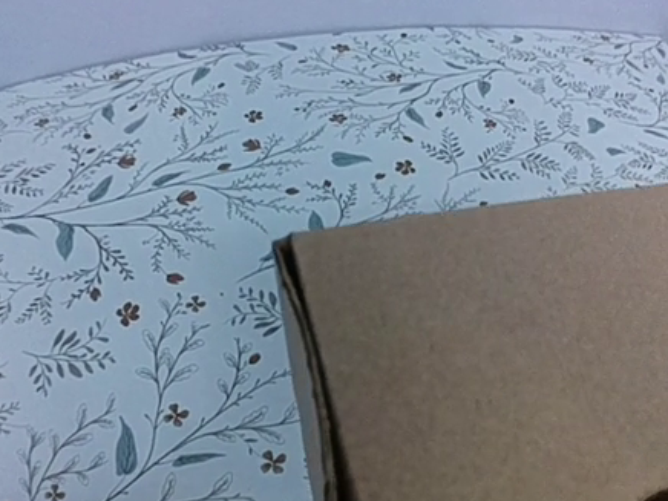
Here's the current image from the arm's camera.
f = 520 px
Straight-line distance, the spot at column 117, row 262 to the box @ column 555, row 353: 336 mm.
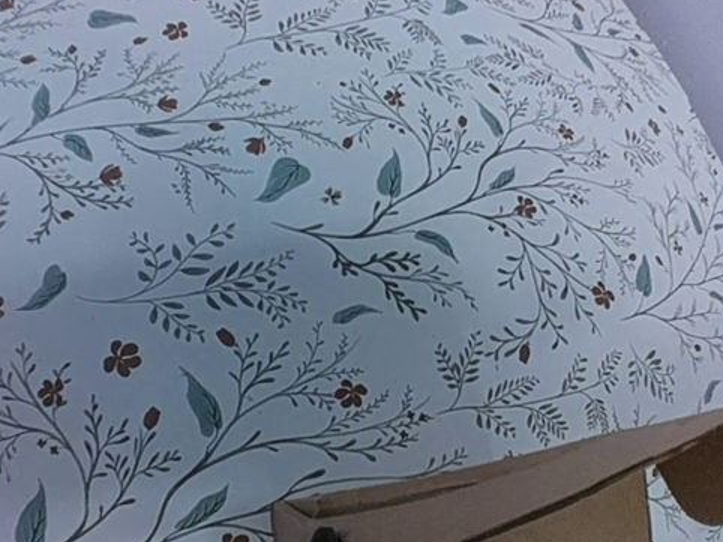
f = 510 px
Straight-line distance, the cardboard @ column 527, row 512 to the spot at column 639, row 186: 355 mm.
